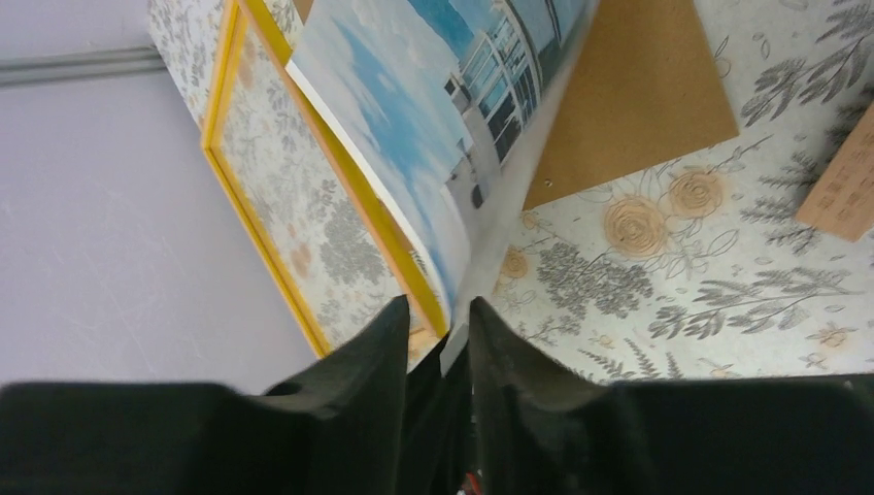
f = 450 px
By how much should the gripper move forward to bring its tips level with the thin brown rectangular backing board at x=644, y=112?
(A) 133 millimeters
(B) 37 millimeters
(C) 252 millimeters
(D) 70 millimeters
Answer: (A)
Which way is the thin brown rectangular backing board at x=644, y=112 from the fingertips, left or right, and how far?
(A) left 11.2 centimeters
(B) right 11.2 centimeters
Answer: (B)
